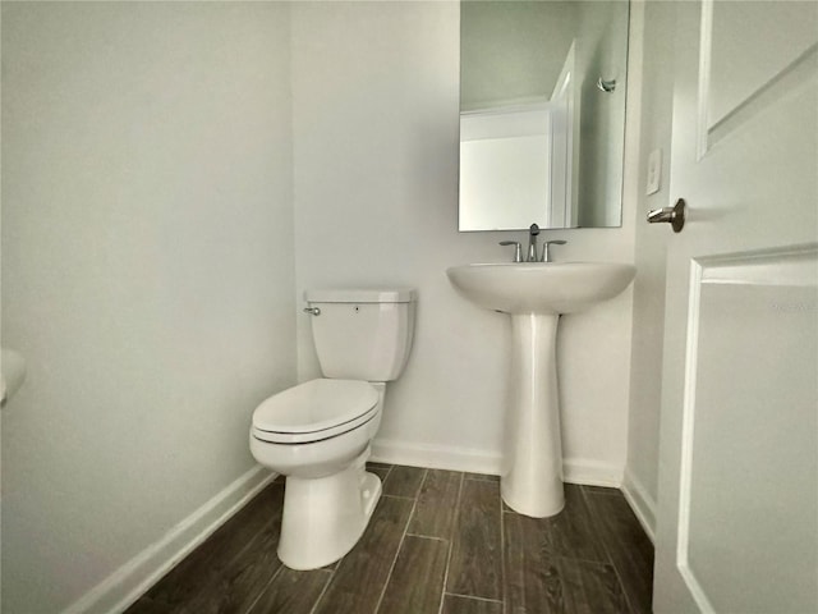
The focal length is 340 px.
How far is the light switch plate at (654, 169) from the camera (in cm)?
109.8
